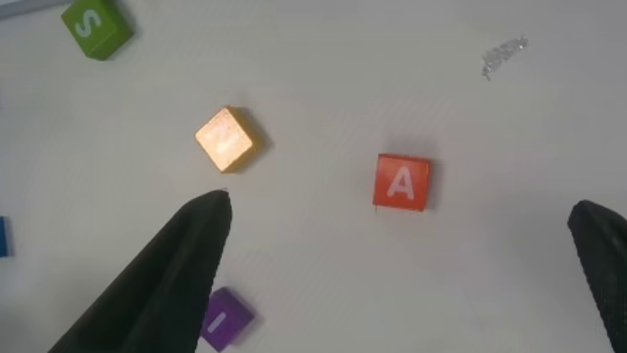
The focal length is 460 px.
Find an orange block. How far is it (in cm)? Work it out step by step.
Pixel: (403, 171)
Opposite edges: (375, 178), (428, 186)
Size in pixels = √((428 − 375)² + (186 − 178)²) = 54 px
Actual size ≈ 3.1 cm
Distance from the camera = focal length × actual size ÷ size in pixels = 460 × 3.1 ÷ 54 = 26.4 cm
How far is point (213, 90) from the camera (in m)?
0.292
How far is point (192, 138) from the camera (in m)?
0.298
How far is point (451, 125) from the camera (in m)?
0.271
